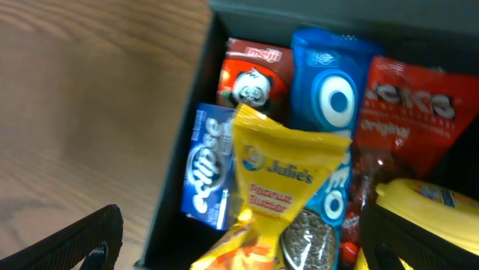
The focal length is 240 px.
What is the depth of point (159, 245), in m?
0.166
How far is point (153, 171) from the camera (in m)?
0.246
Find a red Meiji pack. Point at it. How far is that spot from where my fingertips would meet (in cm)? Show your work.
Where the fingertips would meet: pixel (236, 223), depth ≈ 9.5 cm
Red Meiji pack: pixel (253, 75), depth ≈ 16.9 cm
Forward = object depth - fingertip depth = 16.9 - 9.5 = 7.4 cm
Right of the fingertips ≈ 1.1 cm
Down from the fingertips ≈ -7.5 cm
Distance = √(forward² + right² + down²) = √(7.4² + 1.1² + (-7.5)²) = 10.6 cm
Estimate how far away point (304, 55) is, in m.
0.151
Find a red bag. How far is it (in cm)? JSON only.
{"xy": [401, 128], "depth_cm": 15.8}
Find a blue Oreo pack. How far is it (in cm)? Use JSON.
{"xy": [334, 97], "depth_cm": 14.3}
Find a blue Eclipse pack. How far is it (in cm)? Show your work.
Pixel: (209, 176)
Edge pixels: (205, 224), (220, 105)
Apparent size = √((220 - 205)² + (224 - 105)²) = 120 px
Real size ≈ 7.7 cm
Distance = focal length · real size / apparent size = 240 · 7.7 / 120 = 15.4 cm
